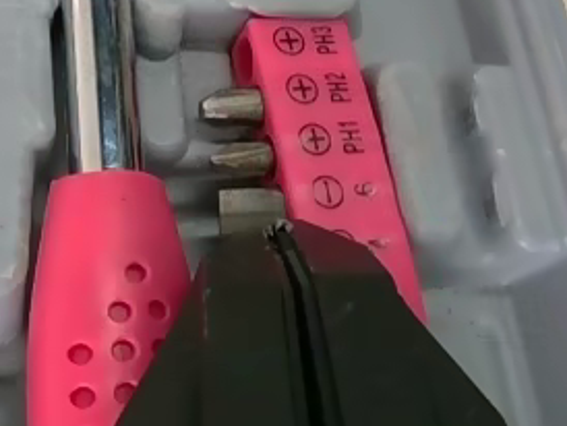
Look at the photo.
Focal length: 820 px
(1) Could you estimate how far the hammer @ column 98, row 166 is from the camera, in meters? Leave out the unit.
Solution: 0.095
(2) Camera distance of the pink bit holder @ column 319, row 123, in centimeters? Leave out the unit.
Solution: 10.6
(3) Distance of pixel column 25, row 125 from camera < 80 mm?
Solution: no
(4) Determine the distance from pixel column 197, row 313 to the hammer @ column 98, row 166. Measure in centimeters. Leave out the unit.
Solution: 2.5
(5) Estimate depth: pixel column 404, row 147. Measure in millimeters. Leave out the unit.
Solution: 111
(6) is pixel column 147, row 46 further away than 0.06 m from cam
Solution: yes
